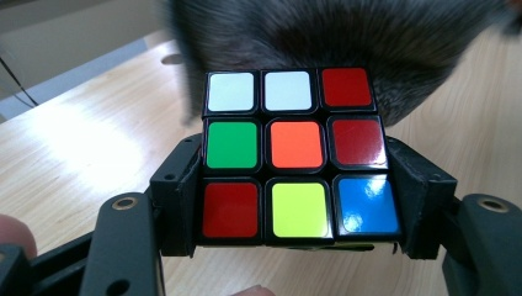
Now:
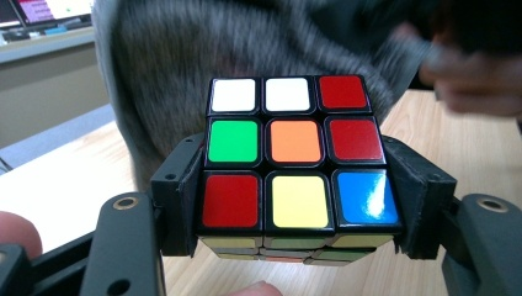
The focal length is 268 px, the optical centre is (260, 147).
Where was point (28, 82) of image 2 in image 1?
[46, 18]
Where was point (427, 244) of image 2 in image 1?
on the gripper
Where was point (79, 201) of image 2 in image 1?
[108, 136]
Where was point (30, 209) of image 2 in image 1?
[61, 141]
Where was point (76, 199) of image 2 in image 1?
[105, 133]
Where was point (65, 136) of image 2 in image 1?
[88, 77]
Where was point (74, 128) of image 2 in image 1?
[95, 70]
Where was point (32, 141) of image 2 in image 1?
[57, 81]
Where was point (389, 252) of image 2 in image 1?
hidden
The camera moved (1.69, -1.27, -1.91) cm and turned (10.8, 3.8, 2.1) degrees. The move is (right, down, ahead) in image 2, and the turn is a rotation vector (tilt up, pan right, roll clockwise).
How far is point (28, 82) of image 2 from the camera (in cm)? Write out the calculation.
Same point in image 1: (46, 18)
Lens distortion: small
Corrected for the turn = (46, 18) rotated by (-10.8, -3.8, -2.1) degrees = (28, 78)
Shift in y = 78 - 82 = -4 px, too small to triangulate
Estimated depth ≈ 127.5 cm
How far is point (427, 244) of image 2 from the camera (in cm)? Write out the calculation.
Same point in image 1: it moves with the camera, so can't triangulate
Estimated depth ≈ 7.5 cm
